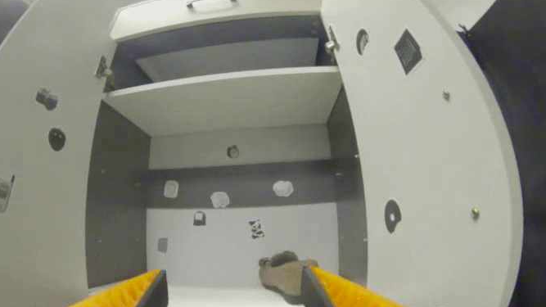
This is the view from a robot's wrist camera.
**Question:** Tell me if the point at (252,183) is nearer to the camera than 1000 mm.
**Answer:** yes

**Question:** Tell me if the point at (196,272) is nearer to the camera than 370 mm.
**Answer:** no

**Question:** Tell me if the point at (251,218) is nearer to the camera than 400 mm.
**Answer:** no

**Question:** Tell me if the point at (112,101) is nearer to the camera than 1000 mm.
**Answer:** yes

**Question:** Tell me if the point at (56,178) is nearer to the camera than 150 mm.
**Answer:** no

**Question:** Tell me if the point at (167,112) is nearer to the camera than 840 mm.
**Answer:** yes

